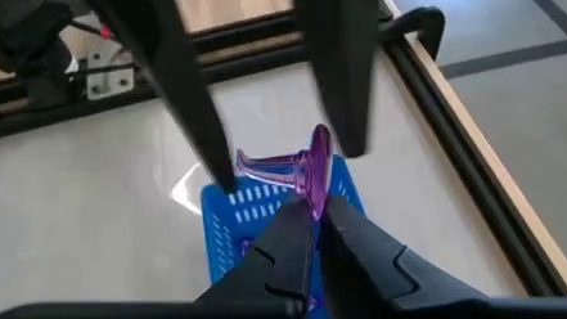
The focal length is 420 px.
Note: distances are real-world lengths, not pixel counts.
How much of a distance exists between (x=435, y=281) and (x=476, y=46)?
5.916ft

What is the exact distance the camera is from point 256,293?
0.060m

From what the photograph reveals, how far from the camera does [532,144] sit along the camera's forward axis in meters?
1.360

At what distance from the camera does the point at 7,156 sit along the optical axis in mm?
441

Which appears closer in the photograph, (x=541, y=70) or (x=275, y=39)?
(x=275, y=39)

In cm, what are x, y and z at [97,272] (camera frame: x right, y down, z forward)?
(-15.9, 9.6, 35.7)

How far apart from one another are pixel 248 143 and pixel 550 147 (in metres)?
1.298

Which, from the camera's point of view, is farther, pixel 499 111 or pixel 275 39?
pixel 499 111

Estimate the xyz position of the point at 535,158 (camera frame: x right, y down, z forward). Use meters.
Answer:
(0.806, -0.003, 1.328)

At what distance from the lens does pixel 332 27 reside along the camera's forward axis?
0.355 feet

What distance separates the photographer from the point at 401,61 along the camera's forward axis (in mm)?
447

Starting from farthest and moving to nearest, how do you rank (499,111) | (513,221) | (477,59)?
1. (477,59)
2. (499,111)
3. (513,221)

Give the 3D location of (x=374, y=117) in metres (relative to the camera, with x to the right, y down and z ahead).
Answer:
(0.092, -0.043, 0.422)

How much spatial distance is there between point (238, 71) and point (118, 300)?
263 millimetres

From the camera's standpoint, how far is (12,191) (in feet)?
1.359

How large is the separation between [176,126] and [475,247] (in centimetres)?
30.5

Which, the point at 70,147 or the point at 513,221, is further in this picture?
the point at 70,147

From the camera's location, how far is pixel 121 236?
374 millimetres

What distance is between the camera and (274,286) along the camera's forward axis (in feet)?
0.206

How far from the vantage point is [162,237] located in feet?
1.212

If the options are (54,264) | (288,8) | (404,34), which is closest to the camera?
(54,264)

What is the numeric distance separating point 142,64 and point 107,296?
0.989ft
